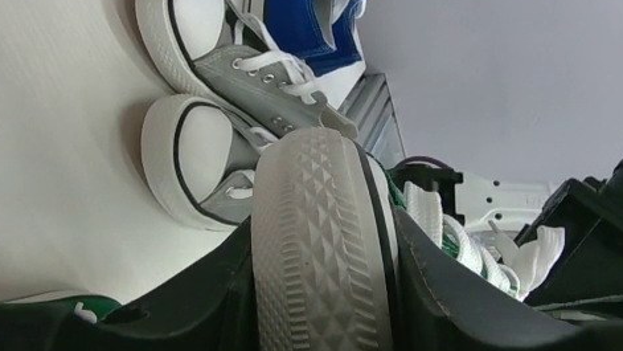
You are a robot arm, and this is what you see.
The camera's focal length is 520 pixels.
Q: Between the grey shoe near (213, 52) and the image centre, which has the smaller pixel x-coordinate, the centre or the object?
A: the object
Q: Is the horizontal gap from the grey shoe to the left edge bigger than half the image width?
A: no
Q: Which of the grey shoe or the diamond-ribbed rubber sole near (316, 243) could the wrist camera touch with a shorter straight move?
A: the diamond-ribbed rubber sole
Q: To get the diamond-ribbed rubber sole sharp after focusing on the grey shoe, would the focus have to move farther out?
A: no
